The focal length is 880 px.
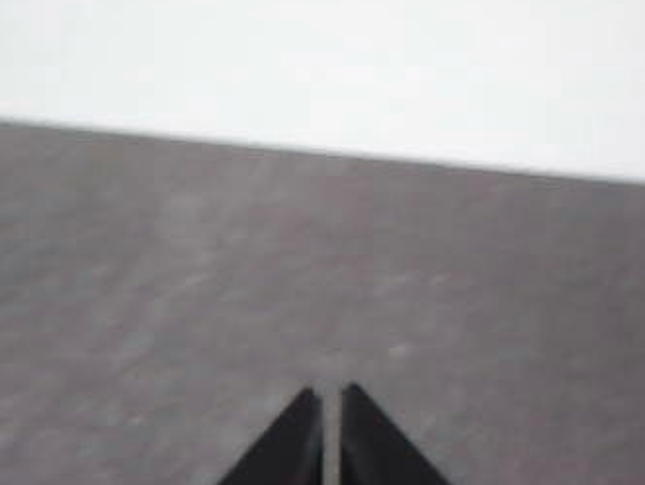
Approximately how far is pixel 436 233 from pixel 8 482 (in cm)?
36.9

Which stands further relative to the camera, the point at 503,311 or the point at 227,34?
the point at 227,34

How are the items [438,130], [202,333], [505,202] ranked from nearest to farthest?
[202,333] < [505,202] < [438,130]

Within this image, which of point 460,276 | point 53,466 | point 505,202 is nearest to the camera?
point 53,466

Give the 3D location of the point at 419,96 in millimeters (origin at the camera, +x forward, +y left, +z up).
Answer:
(775, -86, 129)

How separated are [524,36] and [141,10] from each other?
0.34 metres

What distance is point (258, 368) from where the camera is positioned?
535mm

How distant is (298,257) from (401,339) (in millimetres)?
121

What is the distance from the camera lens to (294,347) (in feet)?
1.82

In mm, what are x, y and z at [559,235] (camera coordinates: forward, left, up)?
(695, -187, 6)

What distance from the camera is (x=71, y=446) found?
470mm

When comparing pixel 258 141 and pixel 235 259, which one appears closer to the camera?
pixel 235 259

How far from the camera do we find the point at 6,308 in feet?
1.91

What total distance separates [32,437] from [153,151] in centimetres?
38.0

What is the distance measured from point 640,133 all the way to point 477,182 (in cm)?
14.5

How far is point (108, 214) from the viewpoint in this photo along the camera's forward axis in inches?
27.52

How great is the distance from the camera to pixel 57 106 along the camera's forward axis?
0.84m

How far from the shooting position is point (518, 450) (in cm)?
48.1

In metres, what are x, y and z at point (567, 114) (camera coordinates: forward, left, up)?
(0.762, -0.213, 0.112)

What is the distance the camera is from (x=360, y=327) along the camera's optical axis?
57.6 cm

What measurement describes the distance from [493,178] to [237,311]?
0.30 metres

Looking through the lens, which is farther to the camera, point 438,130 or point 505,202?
point 438,130

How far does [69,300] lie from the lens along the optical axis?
59.4 cm
